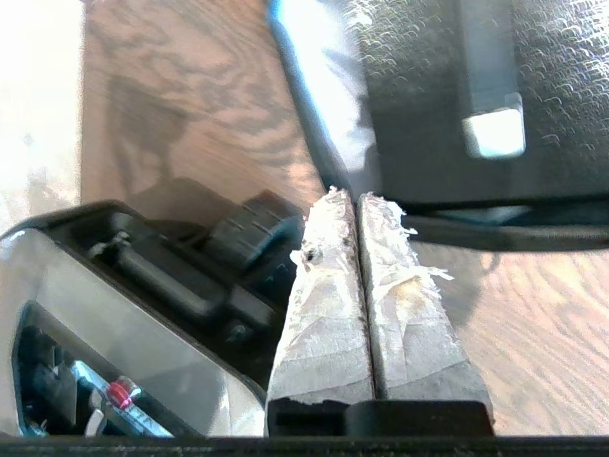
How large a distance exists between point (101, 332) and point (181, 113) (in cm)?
32.0

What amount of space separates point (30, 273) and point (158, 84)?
0.987ft

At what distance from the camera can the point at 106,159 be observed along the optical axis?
0.656 metres

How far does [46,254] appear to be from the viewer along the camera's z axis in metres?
0.340

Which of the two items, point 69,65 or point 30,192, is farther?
point 30,192

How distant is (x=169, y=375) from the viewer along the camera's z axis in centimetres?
30.6

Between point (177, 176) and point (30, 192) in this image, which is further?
point (30, 192)

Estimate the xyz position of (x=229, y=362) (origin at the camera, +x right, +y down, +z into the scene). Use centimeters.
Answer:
(-5.2, 9.4, 29.0)

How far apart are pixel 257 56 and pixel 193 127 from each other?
138 mm

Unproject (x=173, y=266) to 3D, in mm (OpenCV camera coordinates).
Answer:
(-109, 32, 349)

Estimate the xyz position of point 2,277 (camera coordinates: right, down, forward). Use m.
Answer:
(-0.270, 0.044, 0.377)

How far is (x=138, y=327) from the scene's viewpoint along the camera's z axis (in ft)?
1.020

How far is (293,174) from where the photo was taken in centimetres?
50.0

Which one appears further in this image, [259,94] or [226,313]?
[259,94]

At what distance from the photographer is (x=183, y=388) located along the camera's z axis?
30.1cm

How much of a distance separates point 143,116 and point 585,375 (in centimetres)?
62.8

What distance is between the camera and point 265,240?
1.402 feet

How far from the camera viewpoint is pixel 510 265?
414mm

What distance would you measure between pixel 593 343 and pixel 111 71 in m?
0.674

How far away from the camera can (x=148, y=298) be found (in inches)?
12.52

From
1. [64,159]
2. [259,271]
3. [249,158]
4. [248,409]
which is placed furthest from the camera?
[64,159]

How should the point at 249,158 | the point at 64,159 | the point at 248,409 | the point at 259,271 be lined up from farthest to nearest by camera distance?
the point at 64,159, the point at 249,158, the point at 259,271, the point at 248,409

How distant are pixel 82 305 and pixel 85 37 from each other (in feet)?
1.400
